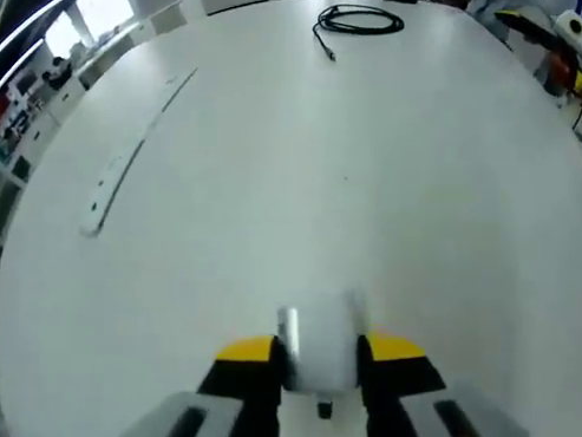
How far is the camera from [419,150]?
0.578ft

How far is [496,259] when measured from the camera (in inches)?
4.88

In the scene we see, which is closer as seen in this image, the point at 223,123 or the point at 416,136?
the point at 416,136

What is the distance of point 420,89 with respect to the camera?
214 mm

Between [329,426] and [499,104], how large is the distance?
34.8cm

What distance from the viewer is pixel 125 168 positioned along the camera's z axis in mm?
246

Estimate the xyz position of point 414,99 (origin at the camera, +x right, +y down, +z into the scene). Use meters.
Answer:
(0.122, -0.121, 0.207)

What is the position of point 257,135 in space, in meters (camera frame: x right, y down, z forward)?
(-0.031, -0.075, 0.217)

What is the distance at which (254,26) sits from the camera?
401 mm

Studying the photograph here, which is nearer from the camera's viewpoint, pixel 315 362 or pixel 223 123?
pixel 315 362

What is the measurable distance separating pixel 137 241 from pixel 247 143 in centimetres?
13.2

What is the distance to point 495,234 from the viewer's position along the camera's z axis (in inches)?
5.18

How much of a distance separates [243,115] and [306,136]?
0.079 metres

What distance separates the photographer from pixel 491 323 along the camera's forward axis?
4.20 inches

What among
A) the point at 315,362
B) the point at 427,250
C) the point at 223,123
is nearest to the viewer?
the point at 315,362

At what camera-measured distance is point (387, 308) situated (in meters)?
0.129

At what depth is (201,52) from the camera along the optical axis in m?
0.379

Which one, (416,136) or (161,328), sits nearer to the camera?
(161,328)

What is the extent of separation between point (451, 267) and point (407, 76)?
22.1 centimetres

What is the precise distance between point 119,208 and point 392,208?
10.09 inches

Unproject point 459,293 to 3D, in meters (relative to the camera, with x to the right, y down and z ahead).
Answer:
(0.103, 0.046, 0.122)

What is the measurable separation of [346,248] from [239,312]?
0.079 metres

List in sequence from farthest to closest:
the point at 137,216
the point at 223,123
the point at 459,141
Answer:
1. the point at 223,123
2. the point at 137,216
3. the point at 459,141
